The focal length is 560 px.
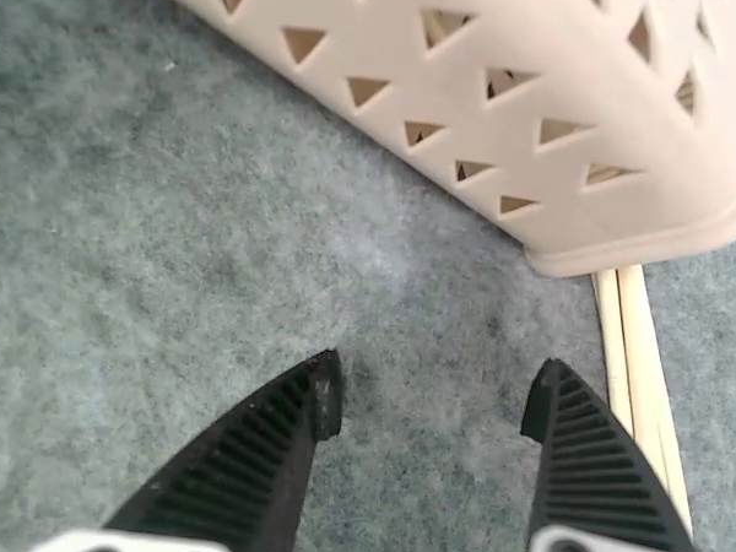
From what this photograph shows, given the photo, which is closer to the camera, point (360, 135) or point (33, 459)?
point (33, 459)

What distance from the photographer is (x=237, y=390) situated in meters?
0.141

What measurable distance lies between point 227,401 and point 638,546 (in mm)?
96

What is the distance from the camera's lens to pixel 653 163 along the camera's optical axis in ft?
0.373

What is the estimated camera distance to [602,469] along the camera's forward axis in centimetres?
9.5

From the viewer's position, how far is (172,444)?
134 millimetres

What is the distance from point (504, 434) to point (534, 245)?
0.181 ft

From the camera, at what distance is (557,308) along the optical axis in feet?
0.572

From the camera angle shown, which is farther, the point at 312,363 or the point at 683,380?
the point at 683,380

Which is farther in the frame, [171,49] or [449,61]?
[171,49]

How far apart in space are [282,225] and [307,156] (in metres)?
0.022

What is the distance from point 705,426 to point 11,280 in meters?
0.206

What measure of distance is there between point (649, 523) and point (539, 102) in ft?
0.247

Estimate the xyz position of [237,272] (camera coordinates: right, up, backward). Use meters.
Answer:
(-0.034, 0.001, -0.147)

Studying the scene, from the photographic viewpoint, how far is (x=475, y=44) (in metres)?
0.101

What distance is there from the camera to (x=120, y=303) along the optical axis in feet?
0.448

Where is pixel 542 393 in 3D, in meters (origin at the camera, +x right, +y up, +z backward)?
(0.039, -0.026, -0.123)

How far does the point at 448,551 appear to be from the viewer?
149mm

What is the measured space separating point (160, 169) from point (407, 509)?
111 millimetres

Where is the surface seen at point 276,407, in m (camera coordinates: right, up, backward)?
(-0.018, -0.026, -0.111)

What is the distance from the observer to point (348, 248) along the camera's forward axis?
0.516 ft
